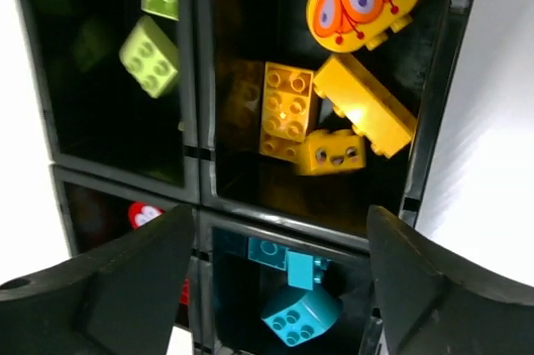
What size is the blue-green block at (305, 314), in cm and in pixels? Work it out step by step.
Actual span ~ 4.8 cm
Edge pixels: (280, 289), (323, 333)
Span in pixels = sqrt((323 - 280)**2 + (333 - 289)**2) = 62 px
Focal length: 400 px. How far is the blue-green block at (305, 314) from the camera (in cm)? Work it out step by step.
Depth = focal length * actual span / span in pixels = 400 * 4.8 / 62 = 31.0 cm
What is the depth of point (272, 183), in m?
0.246
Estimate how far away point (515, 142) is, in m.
0.234
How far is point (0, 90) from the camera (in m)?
0.379
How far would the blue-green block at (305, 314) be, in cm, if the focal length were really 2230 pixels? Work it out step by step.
Depth = focal length * actual span / span in pixels = 2230 * 4.8 / 62 = 172.6 cm
